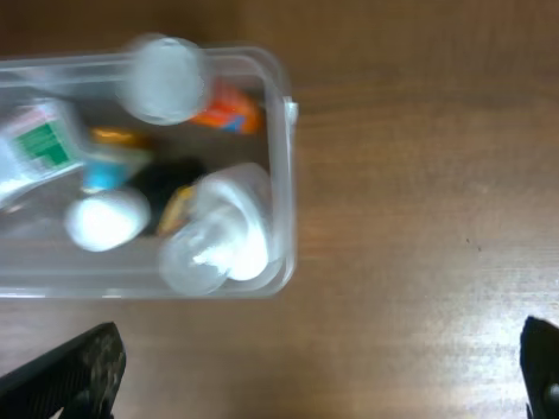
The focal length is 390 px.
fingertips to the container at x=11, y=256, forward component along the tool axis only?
210 mm.
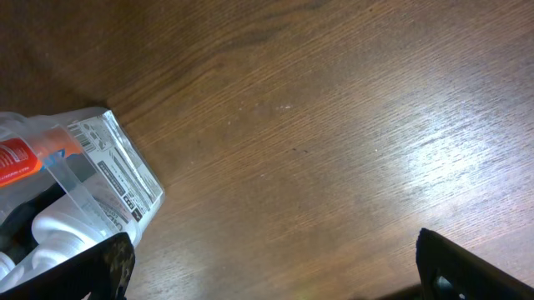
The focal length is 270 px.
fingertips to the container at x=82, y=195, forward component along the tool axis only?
75 mm.
